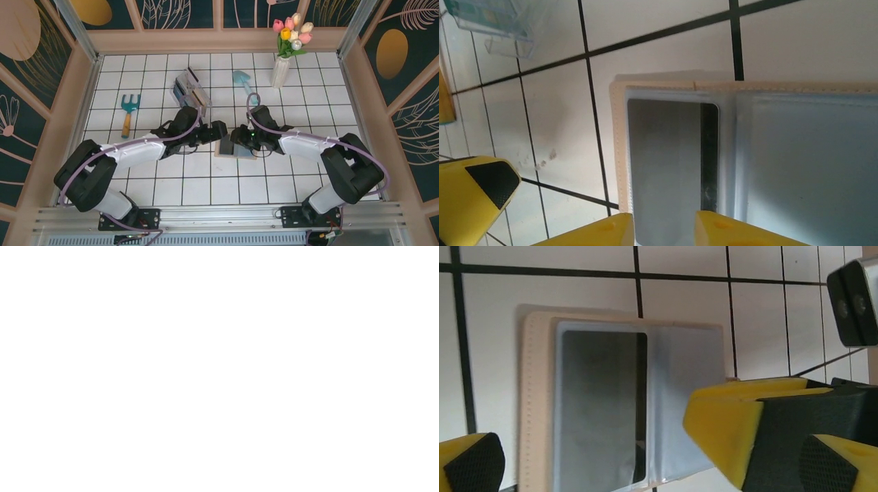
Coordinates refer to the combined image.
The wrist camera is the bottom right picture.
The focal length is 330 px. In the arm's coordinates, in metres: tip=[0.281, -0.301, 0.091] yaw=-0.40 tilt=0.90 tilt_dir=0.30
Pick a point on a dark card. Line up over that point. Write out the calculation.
Dark card: at (600, 411)
Where the gripper would land: (532, 412)
Gap right in the image ≈ 0.035 m
Gap up in the image ≈ -0.004 m
Image right, in the arm's axes = (cos(yaw), sin(yaw)) = (cos(-0.40), sin(-0.40)) = (0.921, -0.389)
Image up, in the arm's axes = (-sin(yaw), cos(yaw)) = (0.389, 0.921)
Move = gap right * image right + gap up * image up = 0.035 * (0.921, -0.389) + (-0.004) * (0.389, 0.921) = (0.031, -0.017) m
New position = tip + move = (0.281, -0.301) + (0.031, -0.017) = (0.312, -0.318) m
Distance to move = sqrt(0.031^2 + (-0.017)^2) = 0.035 m
Already lined up (within 0.02 m)? 0.035 >= 0.02, so no
